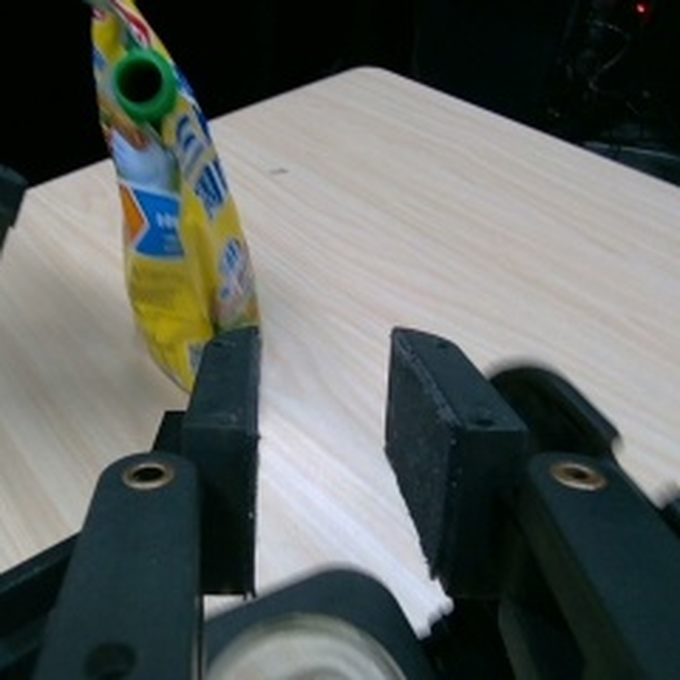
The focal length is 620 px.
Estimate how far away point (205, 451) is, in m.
0.075
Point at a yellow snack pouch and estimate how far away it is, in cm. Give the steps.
Position in the image: (191, 276)
Endpoints: (123, 199), (226, 178)
Size in pixels = √((226 - 123)² + (199 - 178)²) = 105 px
Physical size ≈ 4.3 cm
Distance from the camera = focal length × physical size / size in pixels = 620 × 4.3 / 105 = 25.4 cm
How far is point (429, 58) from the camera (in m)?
1.507
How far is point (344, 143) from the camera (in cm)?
52.7
